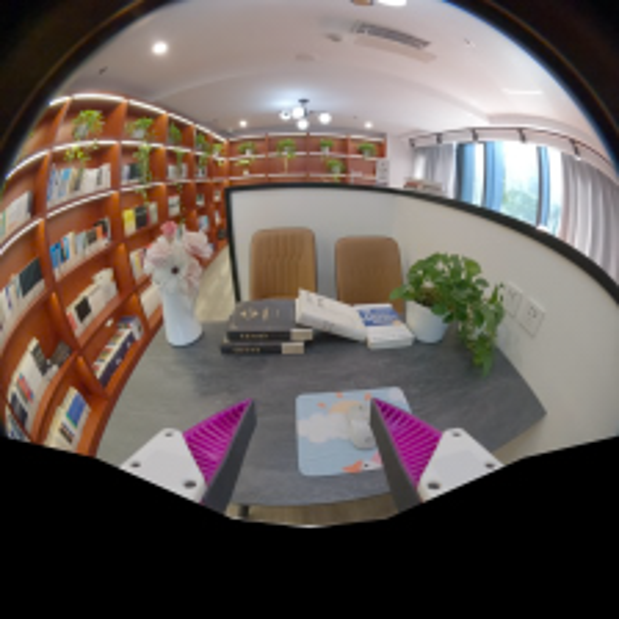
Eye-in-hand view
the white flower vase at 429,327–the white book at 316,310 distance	0.343 meters
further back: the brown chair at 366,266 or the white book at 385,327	the brown chair
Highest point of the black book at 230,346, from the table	0.032 meters
